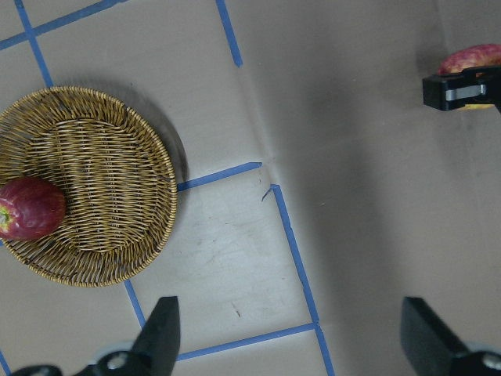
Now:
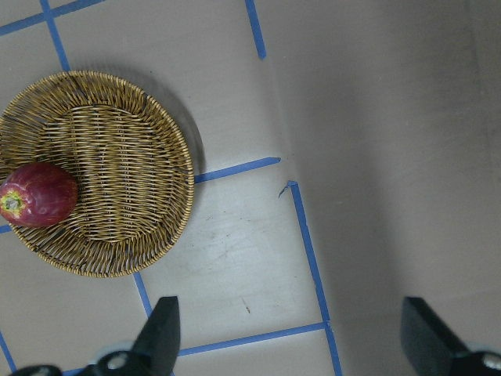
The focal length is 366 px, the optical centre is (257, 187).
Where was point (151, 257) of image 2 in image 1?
[139, 265]
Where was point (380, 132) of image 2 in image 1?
[357, 133]
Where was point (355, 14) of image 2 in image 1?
[326, 19]
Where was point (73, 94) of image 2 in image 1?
[56, 109]
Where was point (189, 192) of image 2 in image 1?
[173, 199]
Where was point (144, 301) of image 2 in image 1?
[136, 308]
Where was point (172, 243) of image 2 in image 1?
[158, 250]
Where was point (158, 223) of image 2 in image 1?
[145, 231]
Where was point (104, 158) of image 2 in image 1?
[90, 170]
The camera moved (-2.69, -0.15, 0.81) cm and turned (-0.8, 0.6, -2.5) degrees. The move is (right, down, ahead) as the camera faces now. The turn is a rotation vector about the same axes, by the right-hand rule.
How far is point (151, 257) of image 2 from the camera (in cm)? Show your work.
Match in image 1: (139, 265)
Lens distortion: small
Corrected for the turn = (139, 265) rotated by (0.8, -0.6, 2.5) degrees = (132, 255)
Shift in x = 132 - 151 = -19 px
Pixels from centre = 132 - 257 = -125 px
Depth = (focal length * move right - pixels from centre * move ahead) / shift = (366 * (-2.69) - (-125) * 0.81) / (-19) = (-984.54 - (-101.25)) / (-19) = -883.29 / (-19) = 46.5 cm
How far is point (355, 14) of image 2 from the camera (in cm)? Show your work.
Match in image 1: (326, 19)
Lens distortion: small
Corrected for the turn = (326, 19) rotated by (0.8, -0.6, 2.5) degrees = (330, 16)
Shift in x = 330 - 355 = -25 px
Pixels from centre = 330 - 257 = 73 px
Depth = (focal length * move right - pixels from centre * move ahead) / shift = (366 * (-2.69) - 73 * 0.81) / (-25) = (-984.54 - 59.13) / (-25) = -1043.67 / (-25) = 41.7 cm
